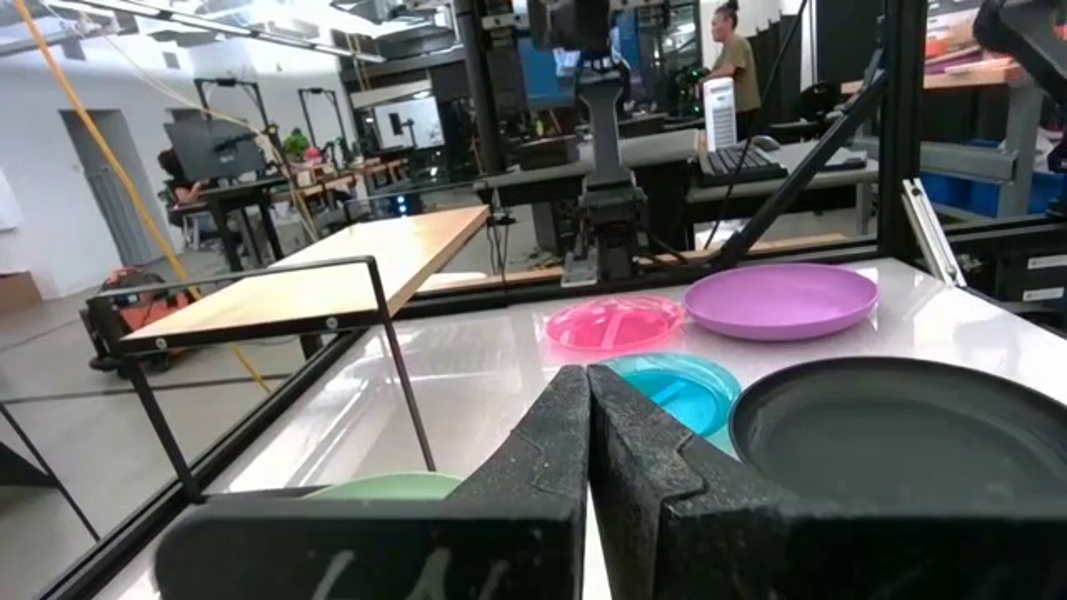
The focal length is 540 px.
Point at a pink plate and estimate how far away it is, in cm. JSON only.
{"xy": [612, 324], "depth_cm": 63.1}
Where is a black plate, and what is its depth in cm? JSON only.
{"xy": [876, 430], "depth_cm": 36.2}
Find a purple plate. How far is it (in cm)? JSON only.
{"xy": [772, 302], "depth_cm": 61.3}
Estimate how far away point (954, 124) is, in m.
1.87
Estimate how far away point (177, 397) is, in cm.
269.1
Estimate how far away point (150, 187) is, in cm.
442.4
